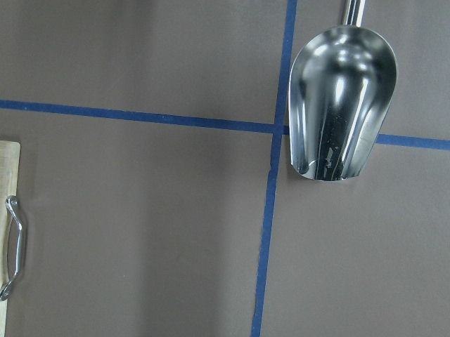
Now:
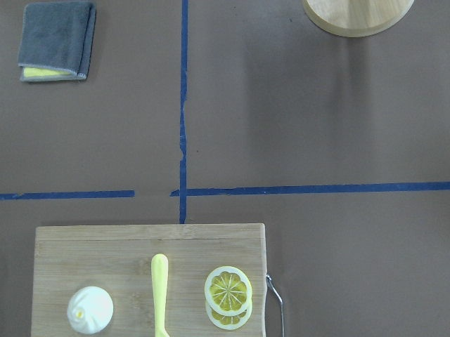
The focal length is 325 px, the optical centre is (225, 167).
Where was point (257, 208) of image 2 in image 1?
[15, 125]
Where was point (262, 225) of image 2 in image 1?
[13, 143]
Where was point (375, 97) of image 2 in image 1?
[158, 13]
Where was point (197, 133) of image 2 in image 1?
out of view
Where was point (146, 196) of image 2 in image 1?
out of view
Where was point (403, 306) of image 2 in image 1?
[146, 244]
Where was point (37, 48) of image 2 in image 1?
out of view
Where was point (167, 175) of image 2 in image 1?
out of view
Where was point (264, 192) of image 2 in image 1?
[25, 108]
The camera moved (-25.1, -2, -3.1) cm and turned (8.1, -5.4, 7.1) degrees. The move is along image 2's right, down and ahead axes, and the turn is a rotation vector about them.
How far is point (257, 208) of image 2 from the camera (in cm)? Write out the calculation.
Same point in image 1: (15, 125)
Lens distortion: small
Without the rotation = (15, 125) rotated by (-8.1, 5.4, -7.1) degrees = (56, 195)
Parallax in x = 56 - 257 = -201 px
Pixels from centre = 56 - 225 = -169 px
Depth = (focal length × move right - pixels from centre × move ahead) / parallax = (325 × (-25.1) - (-169) × (-3.1)) / (-201) = (-8157.5 - 523.9) / (-201) = -8681.4 / (-201) = 43.2 cm
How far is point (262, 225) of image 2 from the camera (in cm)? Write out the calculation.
Same point in image 1: (13, 143)
Lens distortion: small
Without the rotation = (13, 143) rotated by (-8.1, 5.4, -7.1) degrees = (55, 212)
Parallax in x = 55 - 262 = -207 px
Pixels from centre = 55 - 225 = -170 px
Depth = (focal length × move right - pixels from centre × move ahead) / parallax = (325 × (-25.1) - (-170) × (-3.1)) / (-207) = (-8157.5 - 527) / (-207) = -8684.5 / (-207) = 42.0 cm
